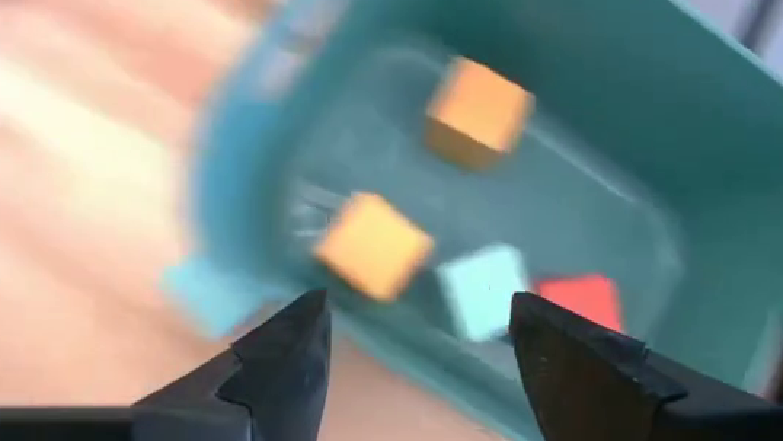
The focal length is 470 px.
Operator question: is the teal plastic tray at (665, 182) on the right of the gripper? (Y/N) Y
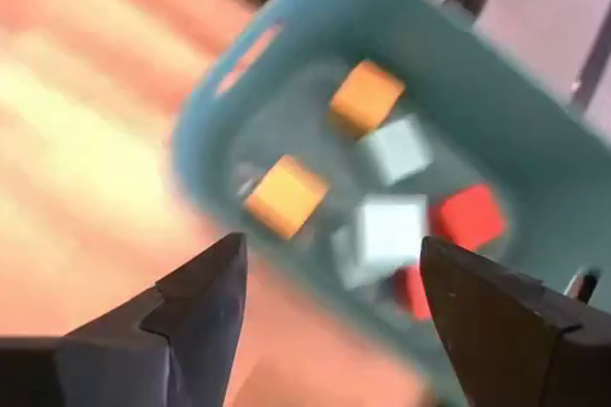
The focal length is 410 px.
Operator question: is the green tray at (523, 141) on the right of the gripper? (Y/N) Y
